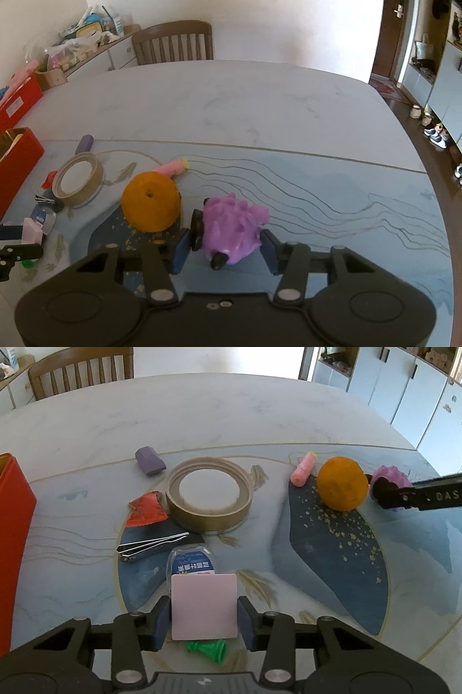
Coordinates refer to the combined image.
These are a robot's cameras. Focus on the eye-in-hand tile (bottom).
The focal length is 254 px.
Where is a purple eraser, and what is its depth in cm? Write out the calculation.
Pixel: (149, 461)
Edge pixels: (140, 469), (158, 454)
Span in pixels = √((158 - 140)² + (469 - 454)²) = 23 px
True span ≈ 2.4 cm
Depth = focal length × true span / span in pixels = 254 × 2.4 / 23 = 26.5 cm
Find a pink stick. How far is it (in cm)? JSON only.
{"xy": [303, 473], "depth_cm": 24.9}
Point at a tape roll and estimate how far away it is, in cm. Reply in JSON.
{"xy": [210, 495], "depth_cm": 21.1}
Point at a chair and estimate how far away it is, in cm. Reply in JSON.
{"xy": [81, 366], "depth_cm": 77.5}
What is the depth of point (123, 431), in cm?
30.4
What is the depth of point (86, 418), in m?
0.332
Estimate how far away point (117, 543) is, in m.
0.202
